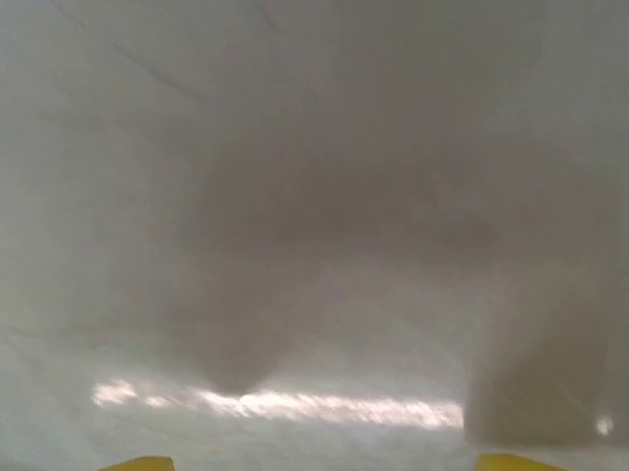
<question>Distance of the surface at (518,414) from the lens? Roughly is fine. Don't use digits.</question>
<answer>Ninety-five millimetres</answer>
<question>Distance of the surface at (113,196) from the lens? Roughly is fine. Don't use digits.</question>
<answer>Ninety-three millimetres</answer>
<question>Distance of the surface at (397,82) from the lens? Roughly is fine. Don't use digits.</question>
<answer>Eighty millimetres</answer>
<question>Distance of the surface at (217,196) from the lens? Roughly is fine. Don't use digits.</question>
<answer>Ninety millimetres</answer>
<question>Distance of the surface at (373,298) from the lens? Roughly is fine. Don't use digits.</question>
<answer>Ninety-two millimetres</answer>
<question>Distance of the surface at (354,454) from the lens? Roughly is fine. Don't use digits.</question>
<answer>One hundred four millimetres</answer>
